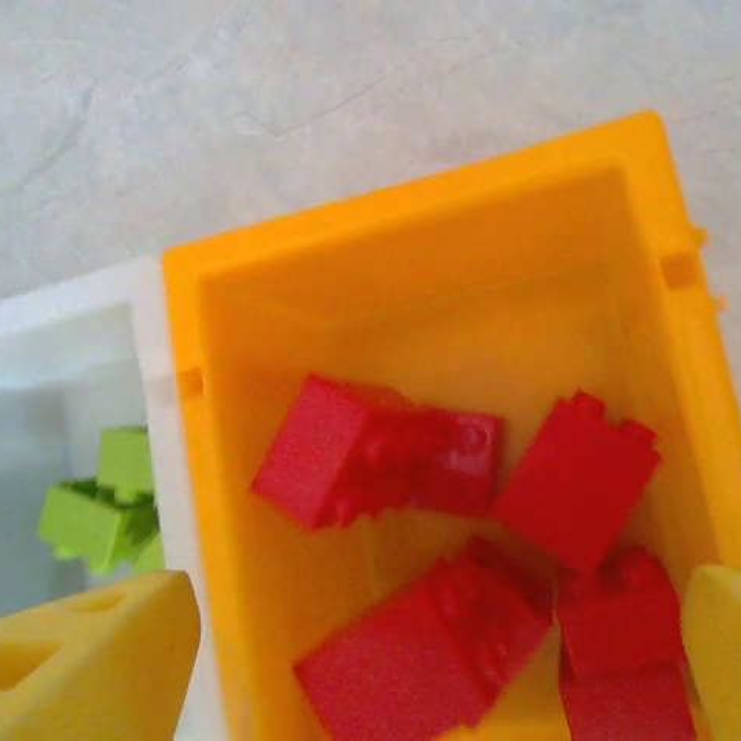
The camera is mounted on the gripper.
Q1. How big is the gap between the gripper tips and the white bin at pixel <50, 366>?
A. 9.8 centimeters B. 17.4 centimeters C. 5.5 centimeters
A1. B

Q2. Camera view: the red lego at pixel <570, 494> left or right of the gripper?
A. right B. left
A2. A

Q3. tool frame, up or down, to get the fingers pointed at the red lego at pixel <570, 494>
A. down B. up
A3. A

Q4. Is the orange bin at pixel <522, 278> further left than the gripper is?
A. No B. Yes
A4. A

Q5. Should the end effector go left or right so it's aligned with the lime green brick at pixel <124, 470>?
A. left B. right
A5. A

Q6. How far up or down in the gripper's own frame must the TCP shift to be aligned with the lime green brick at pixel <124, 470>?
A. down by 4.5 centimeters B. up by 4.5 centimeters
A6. A

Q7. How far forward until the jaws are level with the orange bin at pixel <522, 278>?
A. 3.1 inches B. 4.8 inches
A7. B

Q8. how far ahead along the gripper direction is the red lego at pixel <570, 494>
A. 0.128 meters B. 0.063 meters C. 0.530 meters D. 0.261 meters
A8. B

